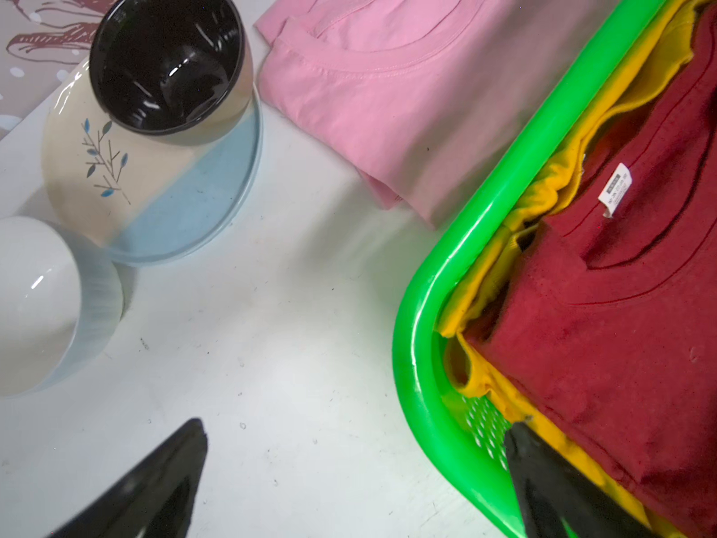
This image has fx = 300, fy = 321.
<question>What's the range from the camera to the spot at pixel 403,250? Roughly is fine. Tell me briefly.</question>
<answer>It's 24 cm away.</answer>
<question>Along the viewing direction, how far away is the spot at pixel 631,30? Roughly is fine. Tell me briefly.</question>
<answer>Somewhere near 15 cm.</answer>
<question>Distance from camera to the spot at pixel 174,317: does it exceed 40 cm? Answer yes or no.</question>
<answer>no</answer>
